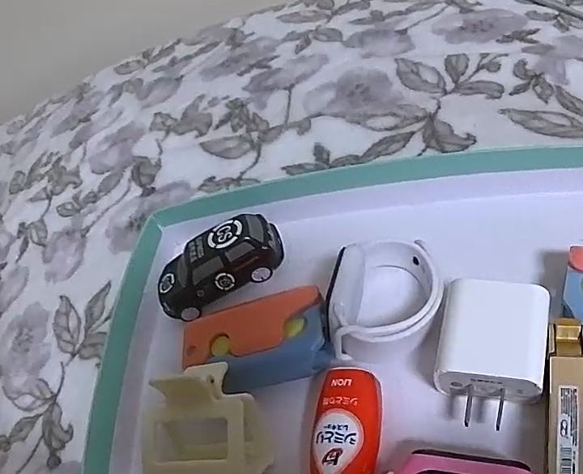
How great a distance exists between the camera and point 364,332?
0.192m

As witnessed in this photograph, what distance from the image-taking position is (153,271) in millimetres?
289

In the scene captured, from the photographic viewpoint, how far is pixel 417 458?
16.2cm

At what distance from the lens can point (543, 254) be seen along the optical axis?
21.7 centimetres

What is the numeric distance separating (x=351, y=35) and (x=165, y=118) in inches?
6.80

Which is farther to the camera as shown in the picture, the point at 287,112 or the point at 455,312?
the point at 287,112

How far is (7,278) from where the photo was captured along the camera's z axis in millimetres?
390

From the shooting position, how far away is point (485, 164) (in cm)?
23.8

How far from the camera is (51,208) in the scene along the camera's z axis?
42.1 centimetres

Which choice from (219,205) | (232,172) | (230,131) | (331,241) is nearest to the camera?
(331,241)

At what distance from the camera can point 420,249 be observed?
0.726ft

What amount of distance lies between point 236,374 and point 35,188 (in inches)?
14.27

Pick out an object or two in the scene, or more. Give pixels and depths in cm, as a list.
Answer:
- white charger (491, 344): 17.1 cm
- teal-rimmed tray (123, 360): 25.1 cm
- orange tube (339, 441): 17.6 cm
- black toy car (220, 265): 25.5 cm

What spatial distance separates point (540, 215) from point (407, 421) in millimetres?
126

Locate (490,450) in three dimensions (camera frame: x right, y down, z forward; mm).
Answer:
(77, 83, 171)

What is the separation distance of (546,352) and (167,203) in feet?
0.871

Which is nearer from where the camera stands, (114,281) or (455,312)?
(455,312)

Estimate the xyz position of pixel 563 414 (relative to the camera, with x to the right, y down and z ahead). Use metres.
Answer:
(0.096, 0.061, 0.150)
